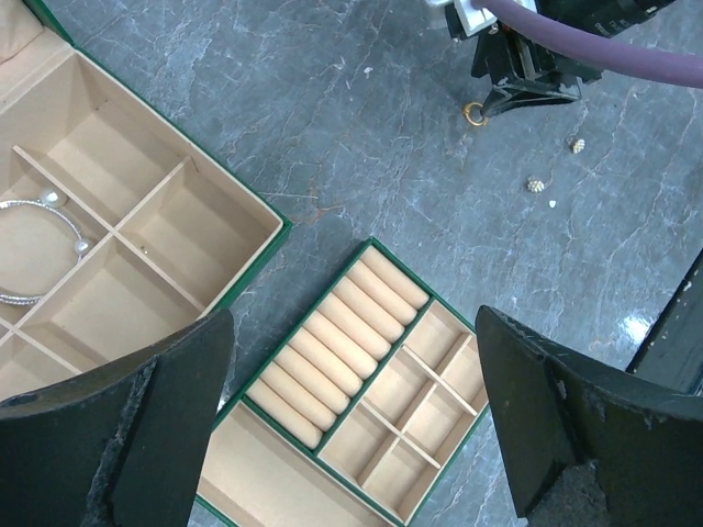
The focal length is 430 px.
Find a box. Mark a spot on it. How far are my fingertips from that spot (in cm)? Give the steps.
Where the fingertips would meet: pixel (353, 318), depth ≈ 14.9 cm
Box: pixel (345, 430), depth ≈ 31.9 cm
Ahead = object depth − fingertip depth = 31.9 − 14.9 = 17.0 cm
Right of the fingertips ≈ -0.8 cm
Down from the fingertips ≈ 10.5 cm
Total distance = √(ahead² + right² + down²) = √(17.0² + (-0.8)² + 10.5²) = 20.0 cm
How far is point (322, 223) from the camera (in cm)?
34.2
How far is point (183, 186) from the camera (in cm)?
31.5
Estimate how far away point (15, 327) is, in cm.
25.4
